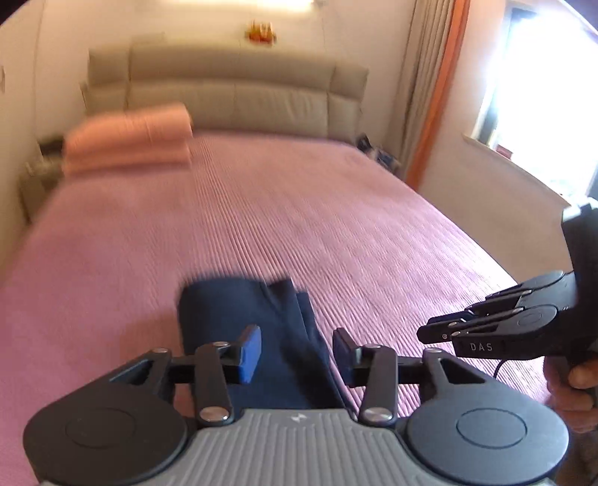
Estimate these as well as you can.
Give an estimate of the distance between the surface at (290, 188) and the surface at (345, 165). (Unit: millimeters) 553 millimeters
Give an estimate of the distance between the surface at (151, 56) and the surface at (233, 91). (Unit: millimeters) 583 millimeters
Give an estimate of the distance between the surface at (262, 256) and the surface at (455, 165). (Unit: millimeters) 1818 millimeters
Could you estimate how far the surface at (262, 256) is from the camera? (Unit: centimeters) 72.7 centimeters
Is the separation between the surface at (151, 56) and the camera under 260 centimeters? yes
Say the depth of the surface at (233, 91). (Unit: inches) 57.6 inches
